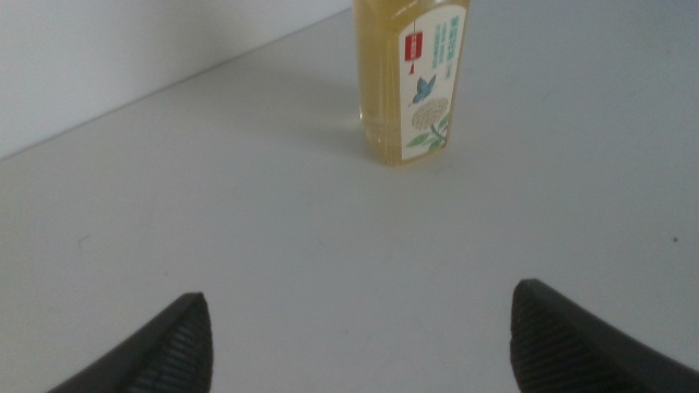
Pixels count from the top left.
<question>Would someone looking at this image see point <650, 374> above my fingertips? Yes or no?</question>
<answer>no</answer>
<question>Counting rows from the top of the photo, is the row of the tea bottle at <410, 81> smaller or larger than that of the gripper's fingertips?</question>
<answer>smaller</answer>
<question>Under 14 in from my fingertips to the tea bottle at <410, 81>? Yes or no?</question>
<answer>yes</answer>
